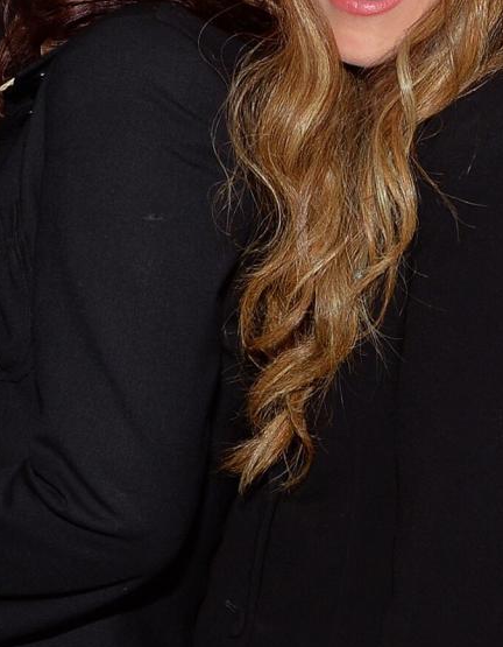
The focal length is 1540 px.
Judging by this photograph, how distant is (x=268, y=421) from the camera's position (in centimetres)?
124

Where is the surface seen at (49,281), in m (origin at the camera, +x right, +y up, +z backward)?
(-0.15, 0.03, -1.16)

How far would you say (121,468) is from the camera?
3.74ft

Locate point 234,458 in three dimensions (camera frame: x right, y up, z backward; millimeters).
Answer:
(-14, -110, -1262)

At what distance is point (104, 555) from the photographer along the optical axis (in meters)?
1.17

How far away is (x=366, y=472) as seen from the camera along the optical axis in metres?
1.22

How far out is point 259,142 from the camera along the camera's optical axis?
3.88 feet

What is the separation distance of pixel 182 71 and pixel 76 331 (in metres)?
0.21

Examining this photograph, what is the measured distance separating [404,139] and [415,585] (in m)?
0.34

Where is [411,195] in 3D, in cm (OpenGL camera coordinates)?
(12, 10, -117)

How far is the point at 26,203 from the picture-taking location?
123 cm

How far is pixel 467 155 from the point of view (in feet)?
3.70

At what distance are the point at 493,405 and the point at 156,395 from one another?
9.7 inches

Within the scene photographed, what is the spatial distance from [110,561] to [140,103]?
35 cm

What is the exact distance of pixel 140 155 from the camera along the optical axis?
1.14 meters

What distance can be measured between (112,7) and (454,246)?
1.29 feet

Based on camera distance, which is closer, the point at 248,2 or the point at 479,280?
the point at 479,280

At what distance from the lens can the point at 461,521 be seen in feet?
3.73

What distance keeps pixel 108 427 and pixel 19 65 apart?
504 mm
